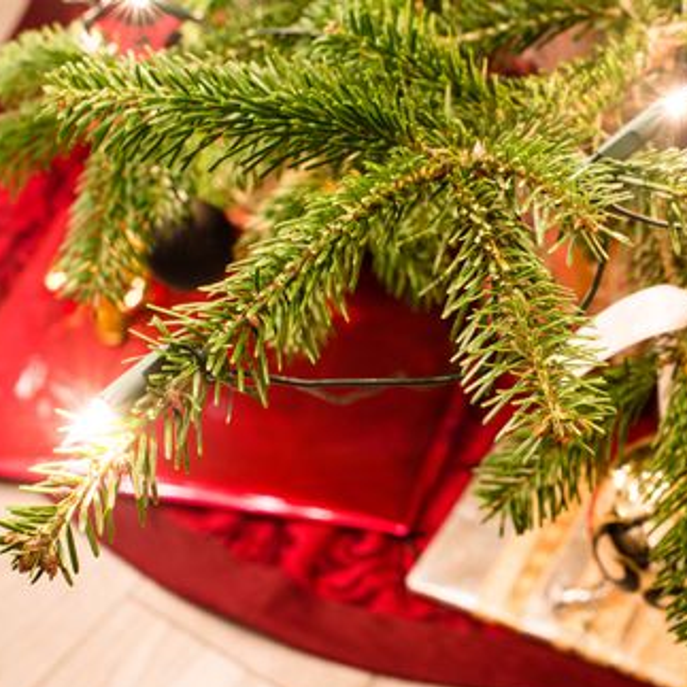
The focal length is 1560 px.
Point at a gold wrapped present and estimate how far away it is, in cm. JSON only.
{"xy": [568, 581], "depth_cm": 104.4}
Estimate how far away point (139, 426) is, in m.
0.665
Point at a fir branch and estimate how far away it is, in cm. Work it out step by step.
Position in the image: (235, 111)
Edge pixels: (47, 94), (443, 124)
Span in pixels = √((443 − 47)² + (124 − 94)²) = 397 px
Actual span ≈ 17.9 cm
Distance from the camera = focal length × actual span / span in pixels = 1560 × 17.9 / 397 = 70.3 cm
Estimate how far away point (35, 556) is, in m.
0.648
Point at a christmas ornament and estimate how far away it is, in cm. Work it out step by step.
Position in the image: (194, 247)
Edge pixels: (156, 277), (228, 220)
Span in pixels = √((228 − 156)² + (277 − 220)²) = 92 px
Actual span ≈ 6.1 cm
Distance from the camera = focal length × actual span / span in pixels = 1560 × 6.1 / 92 = 103.4 cm
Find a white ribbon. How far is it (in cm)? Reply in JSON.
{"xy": [641, 322], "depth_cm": 77.0}
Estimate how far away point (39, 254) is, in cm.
123.7
